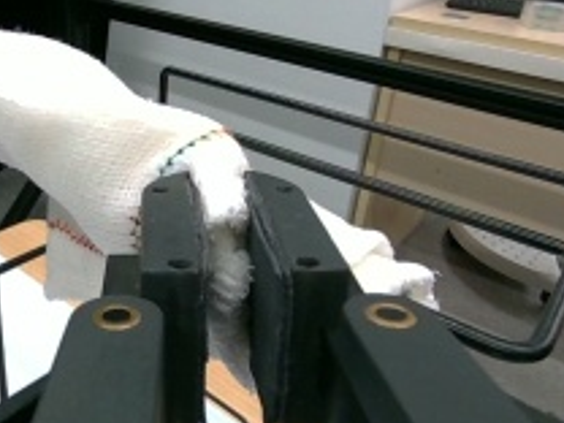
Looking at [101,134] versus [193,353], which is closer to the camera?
[193,353]

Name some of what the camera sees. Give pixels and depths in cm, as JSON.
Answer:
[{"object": "cloth", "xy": [52, 131], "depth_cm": 12.3}]

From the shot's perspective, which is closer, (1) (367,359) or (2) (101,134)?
(1) (367,359)

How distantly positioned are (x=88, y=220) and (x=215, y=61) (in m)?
1.502

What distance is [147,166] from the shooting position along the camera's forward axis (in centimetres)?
11.0

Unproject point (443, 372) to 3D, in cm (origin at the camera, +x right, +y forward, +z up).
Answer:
(1.5, 6.3, -1.6)

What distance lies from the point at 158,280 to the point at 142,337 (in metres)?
0.013

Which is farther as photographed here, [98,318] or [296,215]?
[296,215]

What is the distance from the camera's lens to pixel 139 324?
0.213 feet

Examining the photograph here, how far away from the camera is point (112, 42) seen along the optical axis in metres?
1.722

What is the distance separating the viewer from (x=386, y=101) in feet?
4.618

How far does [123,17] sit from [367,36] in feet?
1.802

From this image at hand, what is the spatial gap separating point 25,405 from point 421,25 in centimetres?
132.5

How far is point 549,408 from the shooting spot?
1.412 meters

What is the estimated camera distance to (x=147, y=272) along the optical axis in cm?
7.4

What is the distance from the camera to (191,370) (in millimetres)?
78

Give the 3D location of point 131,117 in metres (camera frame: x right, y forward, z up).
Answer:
(-0.030, 0.115, 0.019)

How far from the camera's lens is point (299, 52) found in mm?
1097
